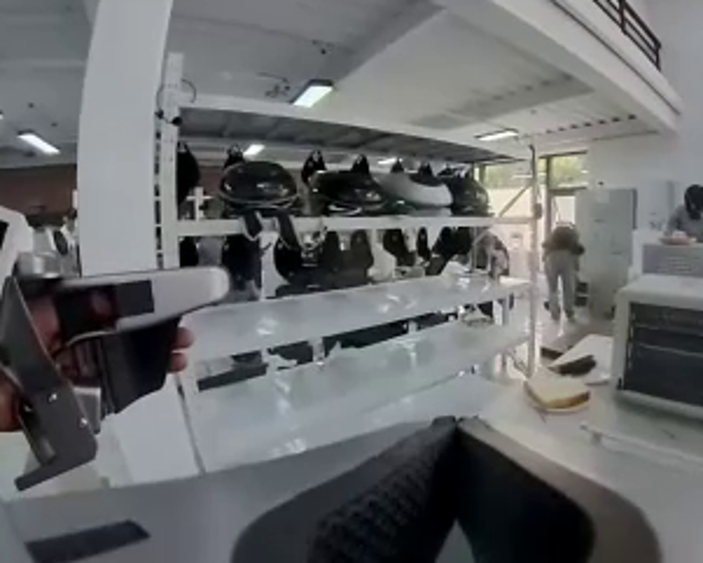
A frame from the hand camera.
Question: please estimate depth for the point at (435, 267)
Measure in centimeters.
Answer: 255.7 centimeters

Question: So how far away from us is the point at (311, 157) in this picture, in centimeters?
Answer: 197.6 centimeters

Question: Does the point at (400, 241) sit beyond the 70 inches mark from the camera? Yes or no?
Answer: yes

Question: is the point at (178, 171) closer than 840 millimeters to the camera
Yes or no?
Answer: no

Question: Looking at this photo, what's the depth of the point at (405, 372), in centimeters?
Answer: 195.3 centimeters

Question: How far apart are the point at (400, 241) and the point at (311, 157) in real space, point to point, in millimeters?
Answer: 768 millimeters

